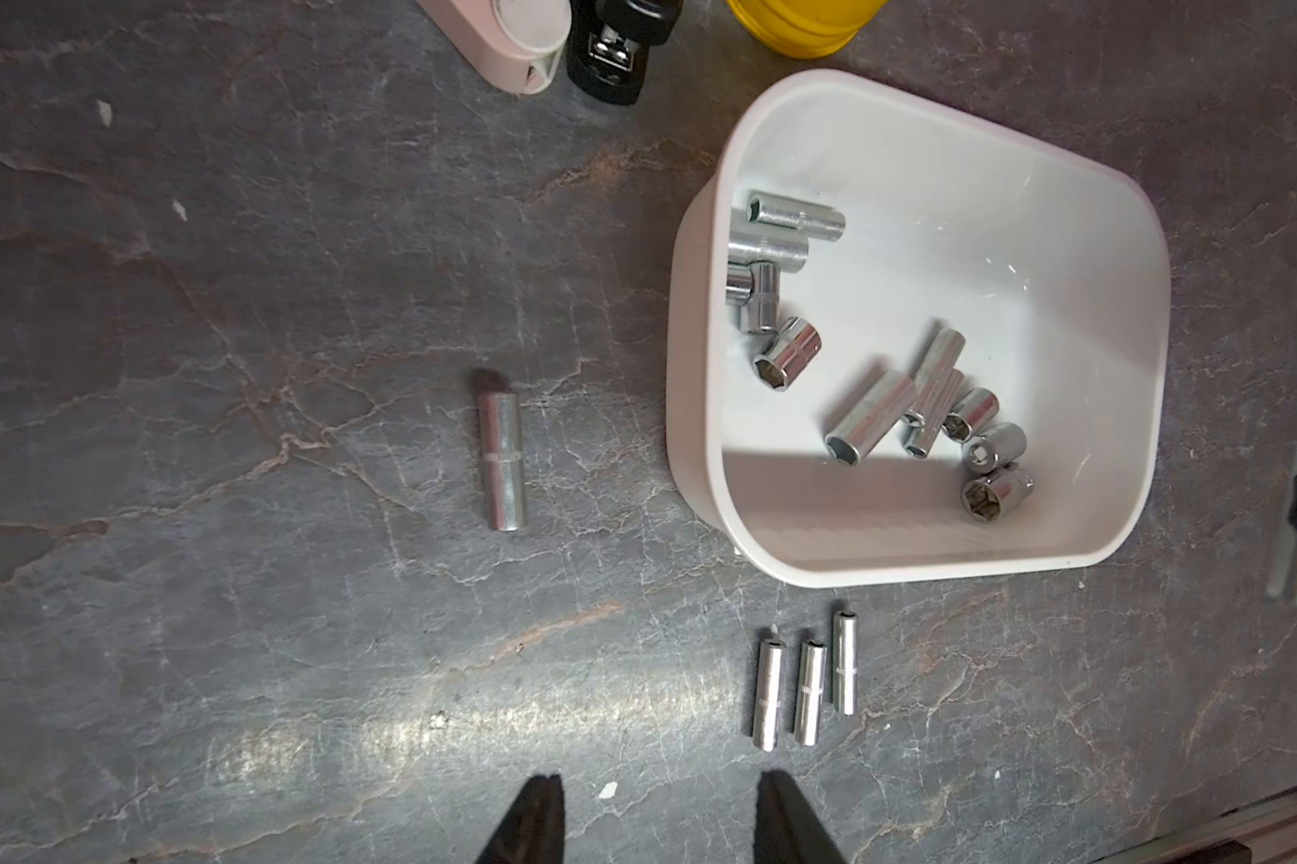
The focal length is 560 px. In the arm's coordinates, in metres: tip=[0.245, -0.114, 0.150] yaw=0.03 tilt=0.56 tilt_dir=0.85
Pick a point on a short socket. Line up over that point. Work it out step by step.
Short socket: pixel (788, 353)
Going straight down, the gripper lands at: (520, 594)
Error right in the picture ~ 0.114 m
Error up in the picture ~ 0.093 m
Picture right, in the arm's axes = (cos(yaw), sin(yaw)) = (cos(0.03), sin(0.03)) = (1.000, 0.030)
Picture up, in the arm's axes = (-sin(yaw), cos(yaw)) = (-0.030, 1.000)
Move = error right * picture right + error up * picture up = 0.114 * (1.000, 0.030) + 0.093 * (-0.030, 1.000) = (0.111, 0.096) m
Target = tip + move = (0.245, -0.114) + (0.111, 0.096) = (0.356, -0.018) m
Length of the move = sqrt(0.111**2 + 0.096**2) = 0.147 m
Lined up before the move (within 0.02 m)? 0.147 >= 0.02, so no
